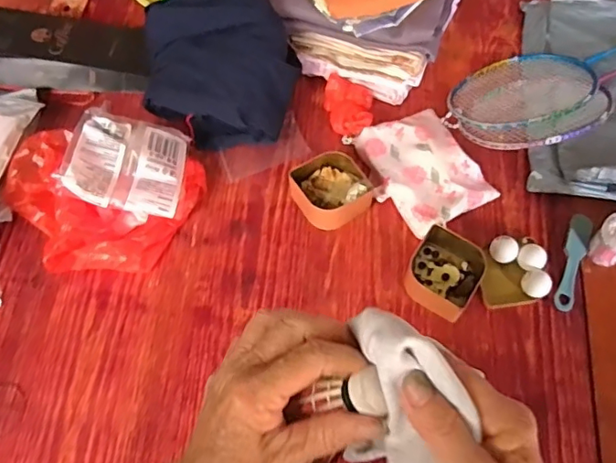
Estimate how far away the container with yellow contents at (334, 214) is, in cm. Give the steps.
Opposite edges: (311, 158), (350, 221)
Actual size ≈ 11.5 cm
Size in the image = sqrt((350 - 311)^2 + (221 - 158)^2) = 74 px
Focal length ≈ 550 px
Depth = focal length * actual size / size in the image = 550 * 11.5 / 74 = 85.5 cm
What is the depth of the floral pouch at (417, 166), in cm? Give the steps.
Opposite edges: (379, 123), (453, 219)
Actual size ≈ 19.3 cm
Size in the image = sqrt((453 - 379)^2 + (219 - 123)^2) = 121 px
Depth = focal length * actual size / size in the image = 550 * 19.3 / 121 = 87.7 cm
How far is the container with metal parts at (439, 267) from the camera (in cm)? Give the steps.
Opposite edges: (464, 237), (425, 307)
Actual size ≈ 11.5 cm
Size in the image = sqrt((464 - 425)^2 + (307 - 237)^2) = 80 px
Depth = focal length * actual size / size in the image = 550 * 11.5 / 80 = 79.1 cm
